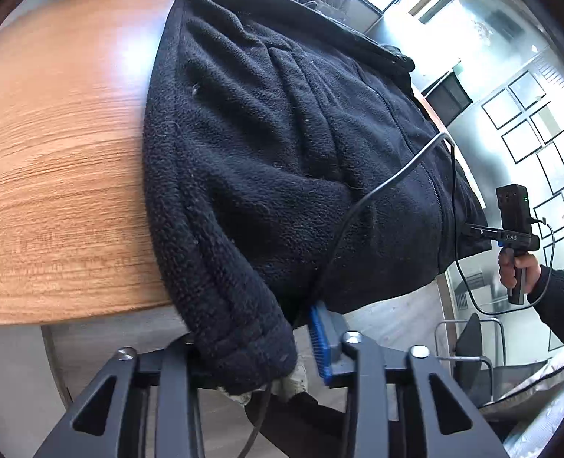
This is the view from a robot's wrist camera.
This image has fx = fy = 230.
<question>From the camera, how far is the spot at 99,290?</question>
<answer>74 mm</answer>
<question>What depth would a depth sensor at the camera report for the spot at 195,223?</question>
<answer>68 mm</answer>
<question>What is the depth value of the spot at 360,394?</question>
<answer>47 mm</answer>
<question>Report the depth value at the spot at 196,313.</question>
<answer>61 mm</answer>
